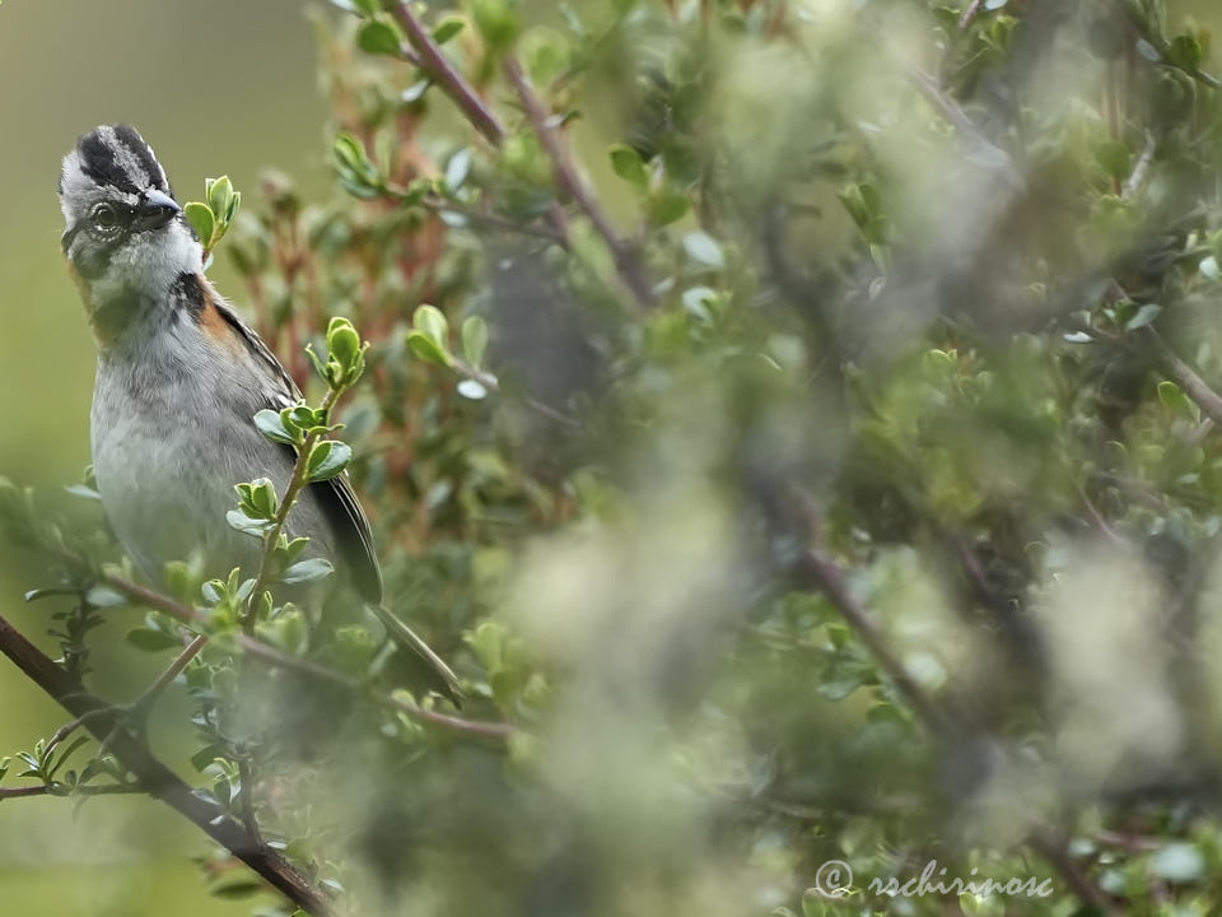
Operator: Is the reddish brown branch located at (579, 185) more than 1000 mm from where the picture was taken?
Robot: no
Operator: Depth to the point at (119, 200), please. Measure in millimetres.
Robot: about 647 mm
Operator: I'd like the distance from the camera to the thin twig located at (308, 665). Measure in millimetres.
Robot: about 401 mm
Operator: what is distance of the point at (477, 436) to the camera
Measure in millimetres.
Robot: about 582 mm
